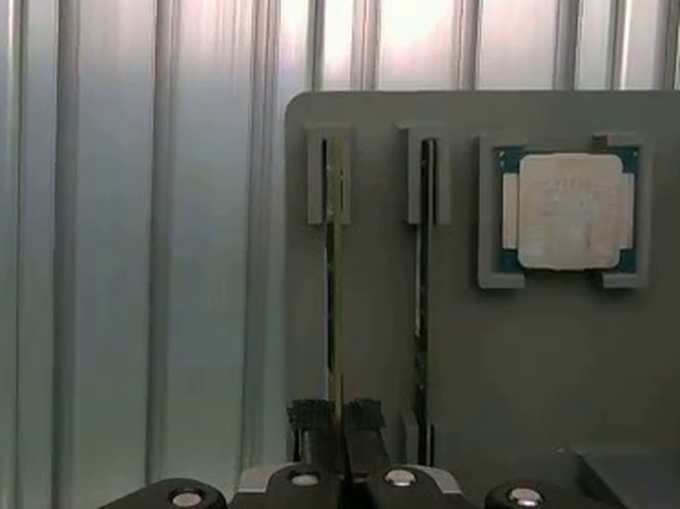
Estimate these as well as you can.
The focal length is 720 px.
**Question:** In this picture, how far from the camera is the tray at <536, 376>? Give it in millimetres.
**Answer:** Maybe 291mm.

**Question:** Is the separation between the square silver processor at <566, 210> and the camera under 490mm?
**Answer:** yes

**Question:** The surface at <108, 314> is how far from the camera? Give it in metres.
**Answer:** Approximately 0.29m.

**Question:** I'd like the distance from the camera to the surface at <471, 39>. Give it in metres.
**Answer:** Its depth is about 0.28m.

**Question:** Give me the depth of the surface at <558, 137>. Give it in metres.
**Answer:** Maybe 0.28m.

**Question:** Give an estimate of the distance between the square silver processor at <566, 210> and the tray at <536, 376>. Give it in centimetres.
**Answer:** Around 7cm.

